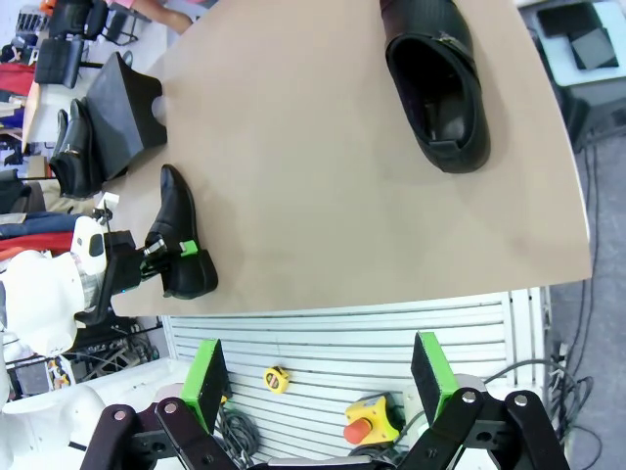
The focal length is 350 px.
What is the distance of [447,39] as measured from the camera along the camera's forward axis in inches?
10.79

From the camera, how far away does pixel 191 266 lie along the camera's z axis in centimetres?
59.8

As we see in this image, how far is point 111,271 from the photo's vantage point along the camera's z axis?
0.44 meters

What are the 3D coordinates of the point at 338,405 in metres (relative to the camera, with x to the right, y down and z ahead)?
(0.054, 0.335, 0.681)

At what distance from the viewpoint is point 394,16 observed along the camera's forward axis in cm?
31.8

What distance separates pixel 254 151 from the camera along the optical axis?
1.792 feet

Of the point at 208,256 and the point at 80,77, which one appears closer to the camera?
the point at 208,256

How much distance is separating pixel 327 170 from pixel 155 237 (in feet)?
1.10

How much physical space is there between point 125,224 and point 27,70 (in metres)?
3.73

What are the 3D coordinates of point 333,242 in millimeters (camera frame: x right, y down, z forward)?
(27, -1, 477)

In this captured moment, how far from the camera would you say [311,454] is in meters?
0.75

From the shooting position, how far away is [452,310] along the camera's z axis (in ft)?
1.71

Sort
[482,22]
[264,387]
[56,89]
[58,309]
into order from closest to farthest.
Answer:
[482,22]
[58,309]
[264,387]
[56,89]

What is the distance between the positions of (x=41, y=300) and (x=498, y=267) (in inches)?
21.96

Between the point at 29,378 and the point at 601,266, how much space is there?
179.67 inches

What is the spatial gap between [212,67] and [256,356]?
642mm

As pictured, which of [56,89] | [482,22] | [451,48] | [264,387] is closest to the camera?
[451,48]

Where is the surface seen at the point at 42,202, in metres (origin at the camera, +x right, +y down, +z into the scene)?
(-1.732, -0.263, 1.806)

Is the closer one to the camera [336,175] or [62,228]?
[336,175]

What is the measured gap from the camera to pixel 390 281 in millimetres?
432

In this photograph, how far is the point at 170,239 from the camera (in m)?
0.59

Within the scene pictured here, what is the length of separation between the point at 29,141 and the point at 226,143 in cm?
391.2

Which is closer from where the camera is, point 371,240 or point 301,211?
point 371,240
